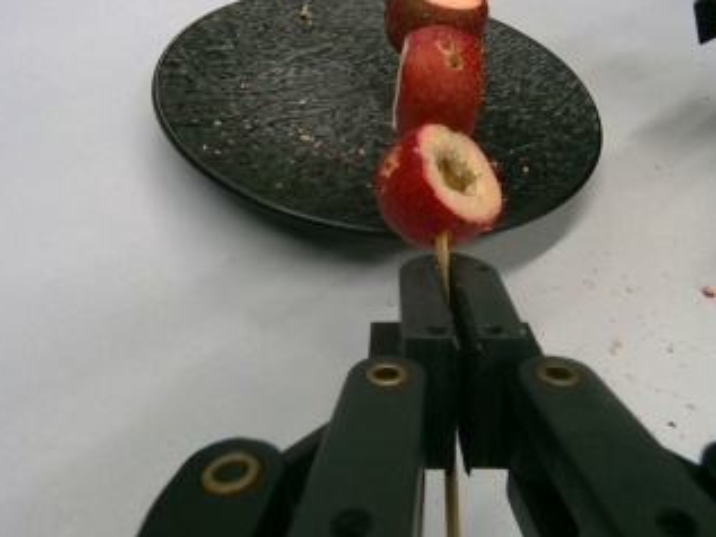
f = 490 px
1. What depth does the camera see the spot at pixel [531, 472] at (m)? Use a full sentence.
The distance from the camera to the spot at pixel [531, 472] is 0.068 m.
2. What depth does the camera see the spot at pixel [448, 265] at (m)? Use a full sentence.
The distance from the camera to the spot at pixel [448, 265] is 0.099 m.
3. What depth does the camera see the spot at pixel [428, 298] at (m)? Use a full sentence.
The distance from the camera to the spot at pixel [428, 298] is 0.088 m.
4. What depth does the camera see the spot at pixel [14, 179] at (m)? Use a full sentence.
The distance from the camera to the spot at pixel [14, 179] is 0.203 m.
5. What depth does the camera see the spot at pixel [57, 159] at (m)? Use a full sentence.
The distance from the camera to the spot at pixel [57, 159] is 0.213 m.
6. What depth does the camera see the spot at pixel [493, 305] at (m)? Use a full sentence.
The distance from the camera to the spot at pixel [493, 305] is 0.084 m.
